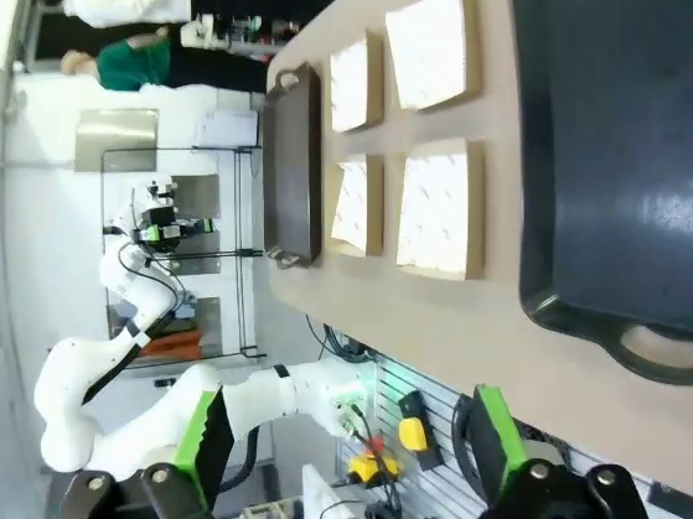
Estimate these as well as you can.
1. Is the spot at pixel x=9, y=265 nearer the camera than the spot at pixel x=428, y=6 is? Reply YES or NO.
NO
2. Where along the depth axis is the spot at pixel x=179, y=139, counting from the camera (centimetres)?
370
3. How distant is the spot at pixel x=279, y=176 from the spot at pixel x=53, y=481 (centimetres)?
438
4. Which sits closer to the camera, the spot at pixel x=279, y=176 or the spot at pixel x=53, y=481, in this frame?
spot at pixel x=279, y=176
